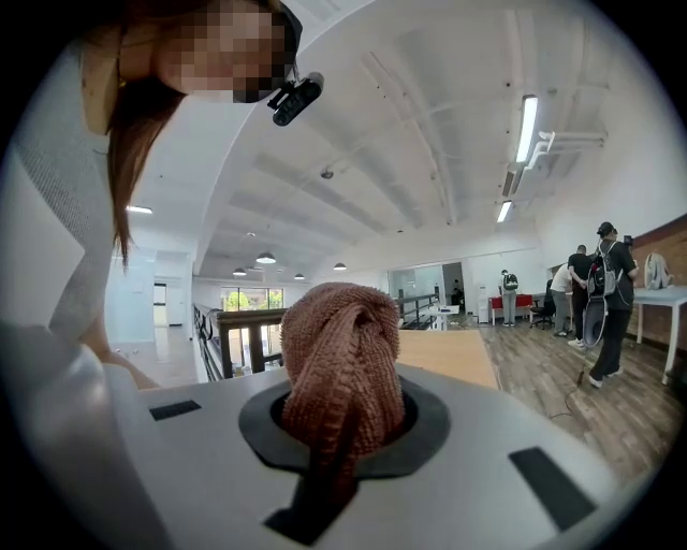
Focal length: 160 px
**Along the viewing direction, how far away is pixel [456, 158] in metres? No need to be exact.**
Around 2.4m

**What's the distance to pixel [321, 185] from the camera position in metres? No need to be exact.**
Around 3.9m

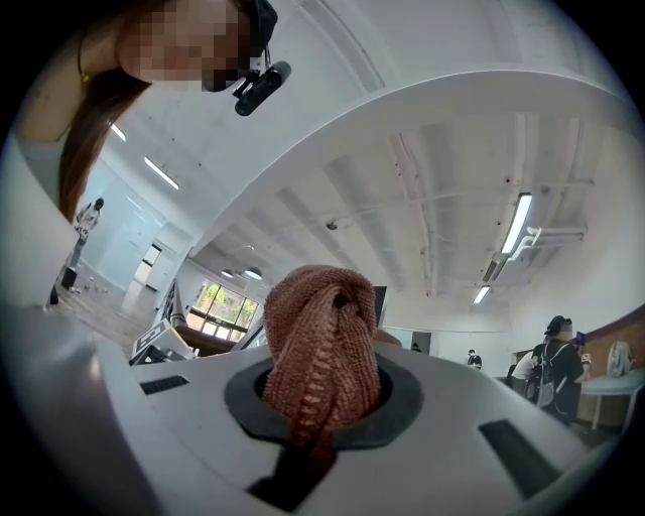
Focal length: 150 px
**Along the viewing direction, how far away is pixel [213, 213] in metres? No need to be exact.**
Around 4.6m

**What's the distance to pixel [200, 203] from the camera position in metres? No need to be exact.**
Around 4.3m

